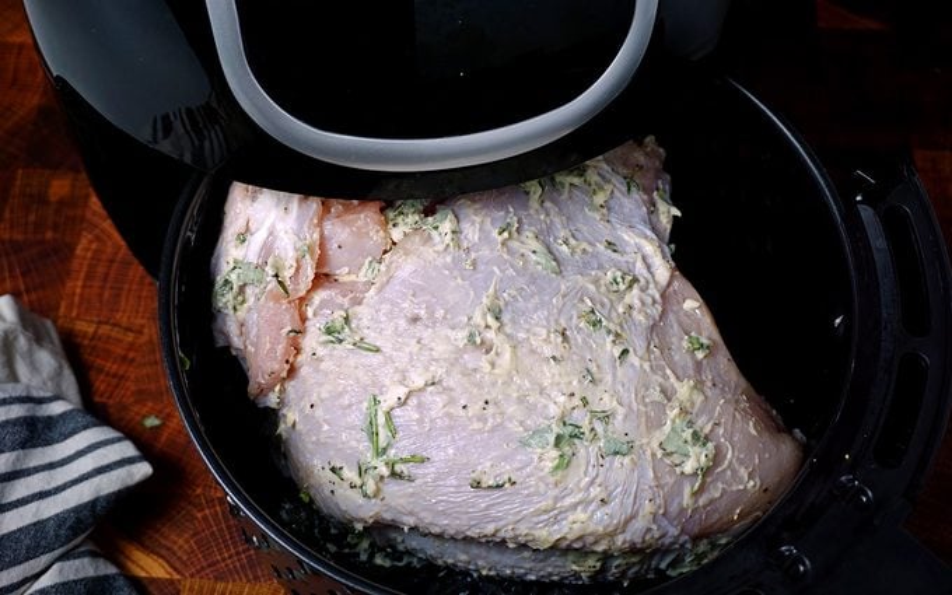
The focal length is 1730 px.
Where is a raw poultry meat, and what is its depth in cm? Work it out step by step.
Pixel: (501, 374)
Edges: (212, 265), (791, 475)
Size in pixels = √((791 − 212)² + (475 − 265)²) = 616 px
Real size ≈ 19.0 cm
Depth = focal length × real size ÷ size in pixels = 1730 × 19.0 ÷ 616 = 53.4 cm
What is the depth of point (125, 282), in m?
0.68
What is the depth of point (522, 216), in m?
0.55
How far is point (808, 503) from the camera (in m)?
0.51
